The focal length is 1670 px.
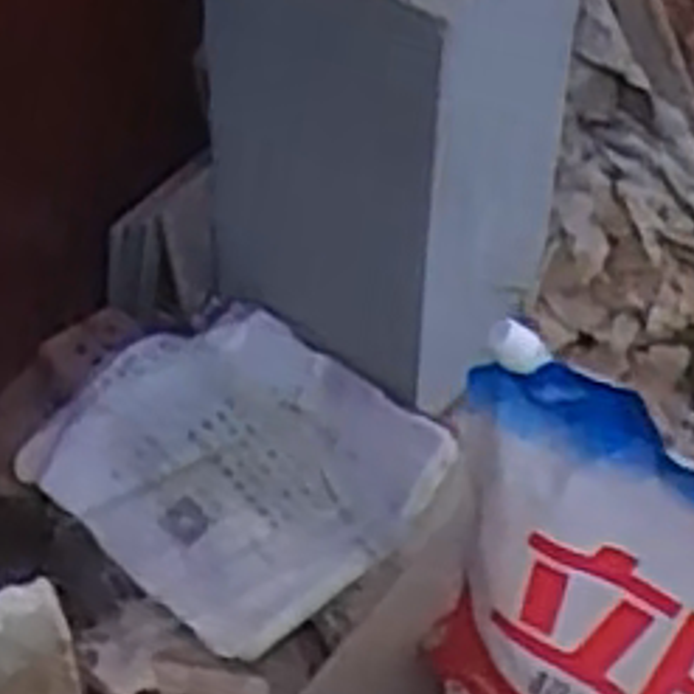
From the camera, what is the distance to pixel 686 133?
200.8 cm

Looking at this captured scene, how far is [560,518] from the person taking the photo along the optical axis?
39.67 inches

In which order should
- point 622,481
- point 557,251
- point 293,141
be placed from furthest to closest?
1. point 557,251
2. point 293,141
3. point 622,481

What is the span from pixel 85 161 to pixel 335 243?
27.6 centimetres

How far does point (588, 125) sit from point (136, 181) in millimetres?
543

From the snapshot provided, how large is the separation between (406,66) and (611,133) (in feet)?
1.792

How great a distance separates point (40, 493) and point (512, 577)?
32.21 inches

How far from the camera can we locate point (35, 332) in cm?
180.7

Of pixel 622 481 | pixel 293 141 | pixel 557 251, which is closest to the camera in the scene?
pixel 622 481

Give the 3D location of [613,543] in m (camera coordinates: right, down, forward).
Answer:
(0.160, 0.118, 0.999)

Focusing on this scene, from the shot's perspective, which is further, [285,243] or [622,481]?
[285,243]

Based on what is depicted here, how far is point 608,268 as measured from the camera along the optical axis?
1.950 m

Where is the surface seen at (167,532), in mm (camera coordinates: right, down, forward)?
(-186, 193, 1745)

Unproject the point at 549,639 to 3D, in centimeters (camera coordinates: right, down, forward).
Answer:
(12.7, 18.4, 105.0)

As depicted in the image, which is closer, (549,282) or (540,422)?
(540,422)

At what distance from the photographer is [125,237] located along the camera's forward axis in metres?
1.792

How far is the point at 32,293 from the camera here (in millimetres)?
1814

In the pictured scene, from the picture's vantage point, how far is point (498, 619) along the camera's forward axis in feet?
3.493

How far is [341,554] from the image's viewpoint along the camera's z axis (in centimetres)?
174.2

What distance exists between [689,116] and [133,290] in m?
0.694

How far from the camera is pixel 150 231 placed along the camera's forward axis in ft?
5.939

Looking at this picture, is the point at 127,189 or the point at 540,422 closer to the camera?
the point at 540,422

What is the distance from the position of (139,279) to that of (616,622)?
3.023 feet
